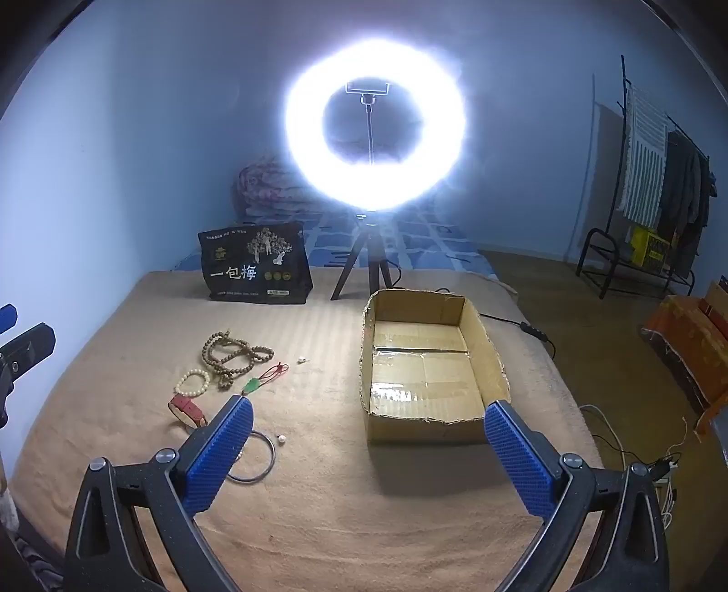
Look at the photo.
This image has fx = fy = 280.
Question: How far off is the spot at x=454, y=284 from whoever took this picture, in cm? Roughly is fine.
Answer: It's 65 cm away.

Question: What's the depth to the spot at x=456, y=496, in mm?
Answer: About 250 mm from the camera.

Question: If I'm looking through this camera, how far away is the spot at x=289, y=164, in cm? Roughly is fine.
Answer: Around 105 cm.

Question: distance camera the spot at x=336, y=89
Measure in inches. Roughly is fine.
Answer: Depth: 13 in.

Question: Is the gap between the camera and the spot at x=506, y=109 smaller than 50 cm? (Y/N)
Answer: N.

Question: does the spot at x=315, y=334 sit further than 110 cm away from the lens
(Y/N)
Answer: N.

